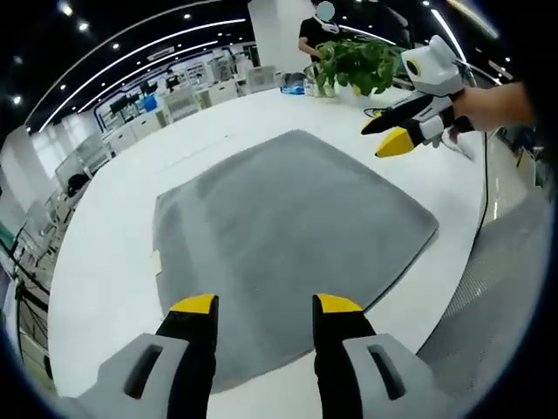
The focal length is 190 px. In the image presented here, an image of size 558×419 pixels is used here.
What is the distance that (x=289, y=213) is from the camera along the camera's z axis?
258 millimetres

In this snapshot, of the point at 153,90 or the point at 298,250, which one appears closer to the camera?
the point at 298,250

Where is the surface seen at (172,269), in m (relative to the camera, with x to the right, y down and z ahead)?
(-0.140, 0.078, 0.218)

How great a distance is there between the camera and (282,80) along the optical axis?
837 mm

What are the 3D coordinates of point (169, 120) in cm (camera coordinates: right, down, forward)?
(-149.3, -131.4, 208.4)

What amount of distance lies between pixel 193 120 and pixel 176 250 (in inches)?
29.37

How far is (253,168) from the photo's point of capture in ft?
1.152

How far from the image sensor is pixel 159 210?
1.010ft

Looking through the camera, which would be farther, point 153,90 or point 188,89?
point 153,90

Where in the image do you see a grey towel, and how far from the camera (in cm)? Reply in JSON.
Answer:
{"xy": [279, 236], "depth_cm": 23.3}

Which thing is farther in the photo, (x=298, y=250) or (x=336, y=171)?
(x=336, y=171)

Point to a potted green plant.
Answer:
(353, 61)

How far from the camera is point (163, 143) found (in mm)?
602

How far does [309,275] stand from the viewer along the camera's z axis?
7.59 inches

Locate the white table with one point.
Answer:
(112, 262)

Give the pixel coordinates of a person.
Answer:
(316, 30)

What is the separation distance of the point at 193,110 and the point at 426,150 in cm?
271.9

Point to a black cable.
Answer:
(384, 110)

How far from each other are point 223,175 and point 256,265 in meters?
0.212

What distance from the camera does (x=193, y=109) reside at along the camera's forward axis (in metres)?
2.162

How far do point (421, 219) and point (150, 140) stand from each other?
1028 mm

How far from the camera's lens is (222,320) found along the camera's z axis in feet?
0.549
